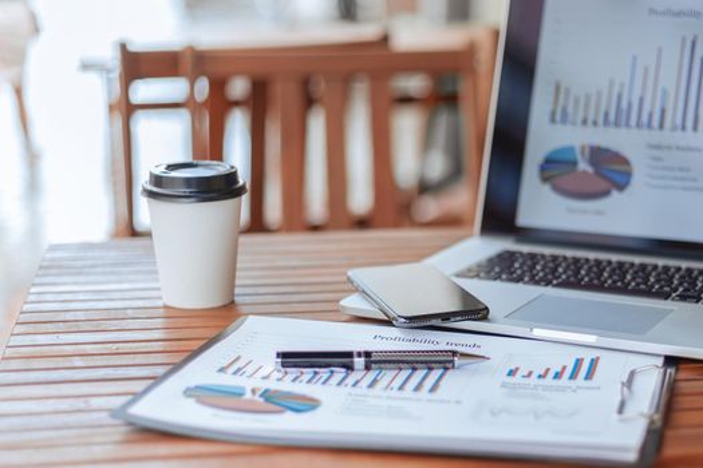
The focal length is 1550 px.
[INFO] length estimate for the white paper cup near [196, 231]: 11.0 centimetres.
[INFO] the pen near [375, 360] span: 14.0 centimetres.
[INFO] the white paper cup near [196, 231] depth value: 115.3 centimetres.
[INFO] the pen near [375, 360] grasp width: 1.1 centimetres.
